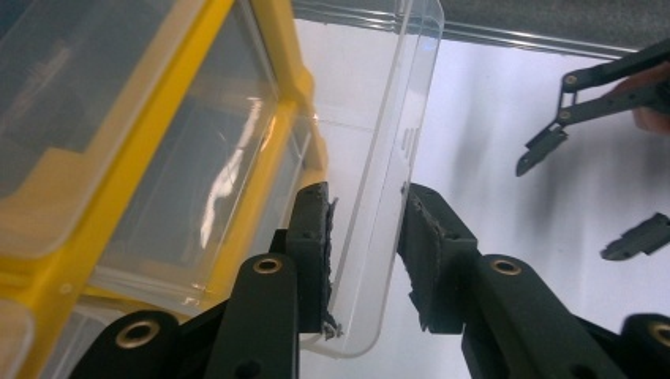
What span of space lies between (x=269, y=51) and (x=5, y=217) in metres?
0.125

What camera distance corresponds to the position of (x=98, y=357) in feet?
0.169

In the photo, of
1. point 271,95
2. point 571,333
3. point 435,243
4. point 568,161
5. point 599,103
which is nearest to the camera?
point 571,333

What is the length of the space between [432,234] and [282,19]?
0.404ft

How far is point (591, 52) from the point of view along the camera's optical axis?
34.4 centimetres

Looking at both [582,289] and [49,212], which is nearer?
[49,212]

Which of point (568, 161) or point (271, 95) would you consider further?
point (568, 161)

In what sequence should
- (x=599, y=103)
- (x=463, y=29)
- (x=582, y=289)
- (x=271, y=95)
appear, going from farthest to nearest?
1. (x=463, y=29)
2. (x=582, y=289)
3. (x=599, y=103)
4. (x=271, y=95)

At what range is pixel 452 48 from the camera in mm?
355

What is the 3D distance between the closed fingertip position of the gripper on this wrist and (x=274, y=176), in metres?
0.100

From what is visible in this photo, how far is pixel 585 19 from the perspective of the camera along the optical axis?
36.0cm

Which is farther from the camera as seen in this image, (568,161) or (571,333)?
(568,161)

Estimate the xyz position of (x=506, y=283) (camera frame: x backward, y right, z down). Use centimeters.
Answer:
(-6.5, 3.3, 1.8)

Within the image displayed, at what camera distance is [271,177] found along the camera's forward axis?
197 millimetres

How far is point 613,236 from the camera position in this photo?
278mm

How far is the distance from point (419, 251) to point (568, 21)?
0.405m

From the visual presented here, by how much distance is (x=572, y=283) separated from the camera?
0.878ft

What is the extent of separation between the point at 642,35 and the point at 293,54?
384mm

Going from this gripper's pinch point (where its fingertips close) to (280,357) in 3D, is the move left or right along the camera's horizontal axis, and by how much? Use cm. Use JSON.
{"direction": "left", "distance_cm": 1.8}

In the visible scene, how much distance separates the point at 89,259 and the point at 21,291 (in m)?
0.014

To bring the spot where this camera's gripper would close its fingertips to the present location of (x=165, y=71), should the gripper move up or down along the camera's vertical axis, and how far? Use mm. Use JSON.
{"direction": "up", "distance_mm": 41}

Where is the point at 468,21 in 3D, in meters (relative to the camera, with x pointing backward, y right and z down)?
(-0.370, 0.145, -0.183)

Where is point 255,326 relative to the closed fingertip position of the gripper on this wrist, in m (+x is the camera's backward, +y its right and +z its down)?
(0.057, -0.023, 0.015)

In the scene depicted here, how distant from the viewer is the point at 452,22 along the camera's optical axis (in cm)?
37.0

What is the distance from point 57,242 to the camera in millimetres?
78

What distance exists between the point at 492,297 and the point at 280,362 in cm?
4.0

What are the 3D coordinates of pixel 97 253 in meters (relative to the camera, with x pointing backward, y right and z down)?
(-0.087, -0.061, 0.016)
